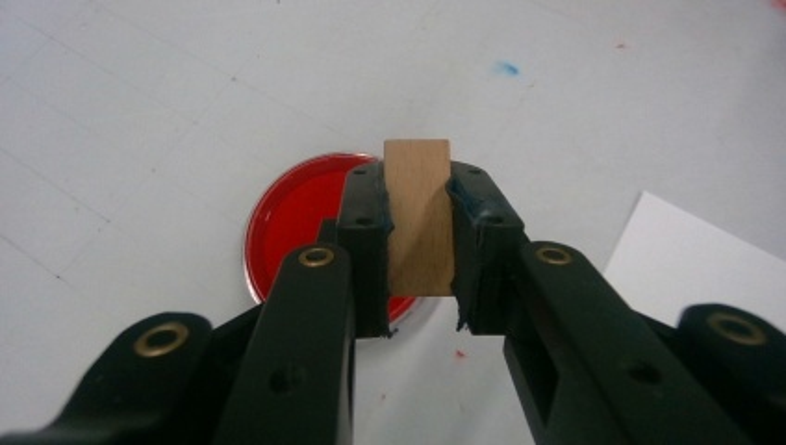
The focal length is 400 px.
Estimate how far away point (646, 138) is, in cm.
18.6
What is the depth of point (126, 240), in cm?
17.7
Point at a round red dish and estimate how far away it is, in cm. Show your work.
Location: (301, 199)
Edges: (245, 269), (342, 155)
Size in pixels = √((342 − 245)² + (269 − 155)²) = 150 px
Actual size ≈ 6.1 cm
Depth = focal length × actual size / size in pixels = 400 × 6.1 / 150 = 16.3 cm
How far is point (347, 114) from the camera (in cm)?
19.5
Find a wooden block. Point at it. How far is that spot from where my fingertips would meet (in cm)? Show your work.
Where the fingertips would meet: pixel (411, 205), depth ≈ 10.8 cm
Wooden block: pixel (416, 158), depth ≈ 10.1 cm
Ahead = object depth − fingertip depth = 10.1 − 10.8 = -0.7 cm
Right of the fingertips ≈ 0.1 cm
Down from the fingertips ≈ -1.1 cm
Straight-line distance = √(ahead² + right² + down²) = √((-0.7)² + 0.1² + (-1.1)²) = 1.3 cm
